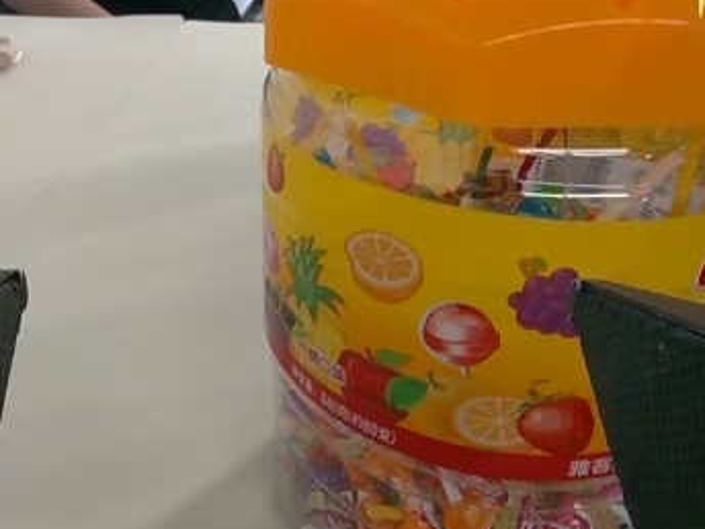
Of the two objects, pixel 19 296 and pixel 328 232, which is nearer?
pixel 19 296

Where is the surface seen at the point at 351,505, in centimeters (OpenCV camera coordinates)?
(-0.1, 6.7, 22.9)

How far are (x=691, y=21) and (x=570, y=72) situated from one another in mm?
21

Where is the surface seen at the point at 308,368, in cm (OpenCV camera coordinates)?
(-1.1, 2.6, 20.8)

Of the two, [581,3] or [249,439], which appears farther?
[249,439]

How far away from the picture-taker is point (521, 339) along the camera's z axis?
0.170 meters

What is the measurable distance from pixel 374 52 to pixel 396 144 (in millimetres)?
20

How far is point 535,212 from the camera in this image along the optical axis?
0.521 feet

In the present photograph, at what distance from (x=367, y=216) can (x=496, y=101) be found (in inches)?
1.53

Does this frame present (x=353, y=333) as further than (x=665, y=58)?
Yes

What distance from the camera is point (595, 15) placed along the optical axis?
13.9 cm

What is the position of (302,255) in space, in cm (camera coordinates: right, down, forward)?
(-1.2, -0.2, 19.2)

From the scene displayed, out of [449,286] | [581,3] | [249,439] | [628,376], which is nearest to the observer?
[628,376]

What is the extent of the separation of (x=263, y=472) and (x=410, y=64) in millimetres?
179

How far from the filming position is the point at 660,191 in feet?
0.513

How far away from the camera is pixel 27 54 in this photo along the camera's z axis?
681 mm

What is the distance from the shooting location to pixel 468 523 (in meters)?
0.211

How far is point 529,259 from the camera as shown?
160 mm

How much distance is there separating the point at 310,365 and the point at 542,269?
0.228 feet

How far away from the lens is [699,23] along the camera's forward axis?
0.140 metres

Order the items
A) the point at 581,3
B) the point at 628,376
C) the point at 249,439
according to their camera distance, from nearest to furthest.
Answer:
the point at 628,376 → the point at 581,3 → the point at 249,439

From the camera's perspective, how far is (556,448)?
0.609 ft

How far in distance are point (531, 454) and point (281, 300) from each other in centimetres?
7.1
